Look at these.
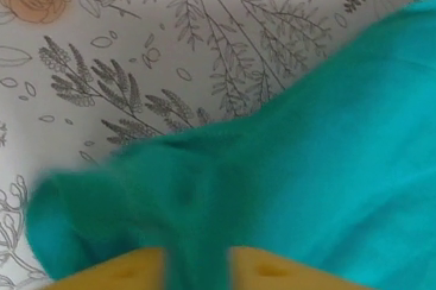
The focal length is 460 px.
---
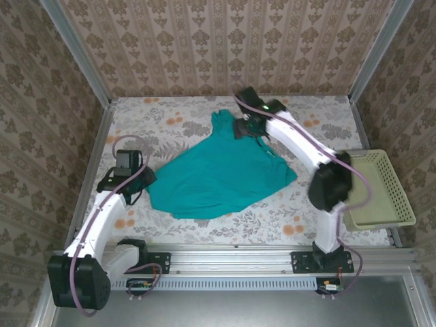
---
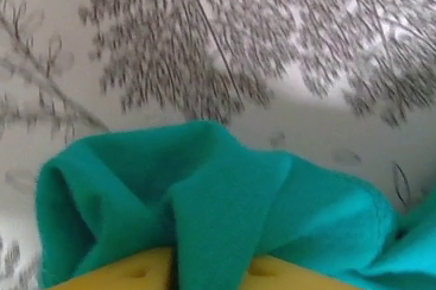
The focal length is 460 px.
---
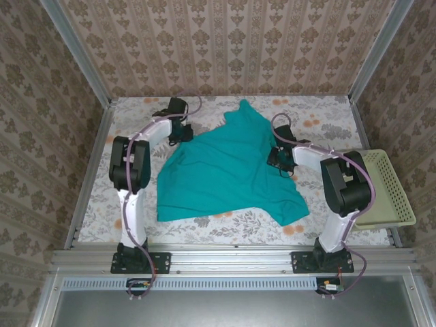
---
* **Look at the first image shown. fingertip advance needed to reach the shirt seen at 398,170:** 11.5 cm.
